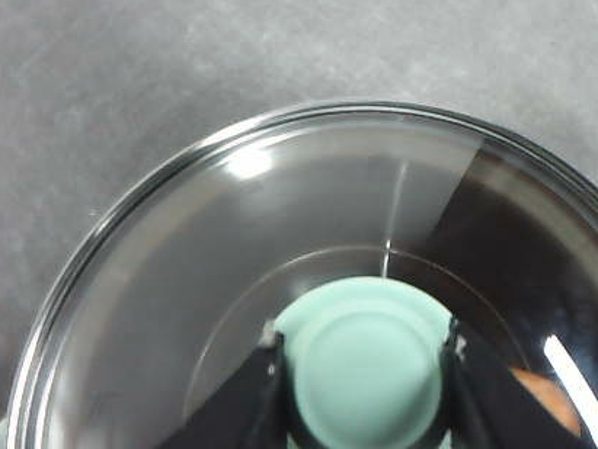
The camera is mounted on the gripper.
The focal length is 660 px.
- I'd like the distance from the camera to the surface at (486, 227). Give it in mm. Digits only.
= 178
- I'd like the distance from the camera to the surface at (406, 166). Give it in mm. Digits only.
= 178
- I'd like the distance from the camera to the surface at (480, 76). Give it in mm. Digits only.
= 345
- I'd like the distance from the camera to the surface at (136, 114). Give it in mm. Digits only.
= 355
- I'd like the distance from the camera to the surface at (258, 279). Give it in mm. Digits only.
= 187
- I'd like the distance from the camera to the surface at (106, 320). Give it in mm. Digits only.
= 173
